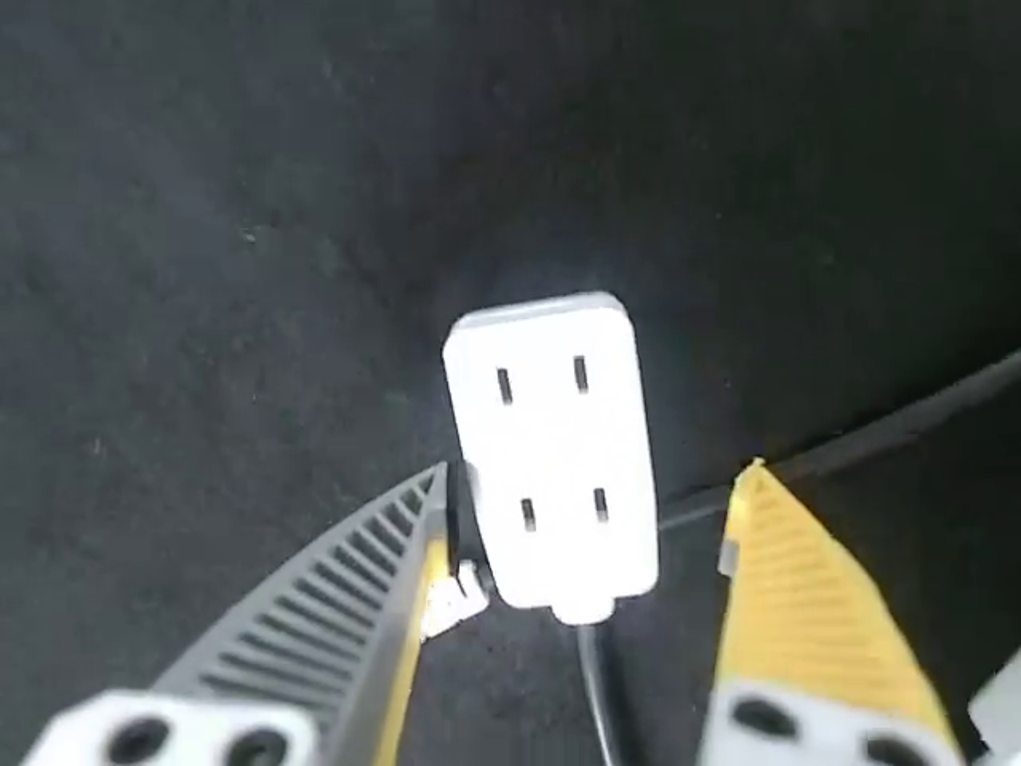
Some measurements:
Based on the photo, the length of the white outlet socket is estimated at 0.057 m.
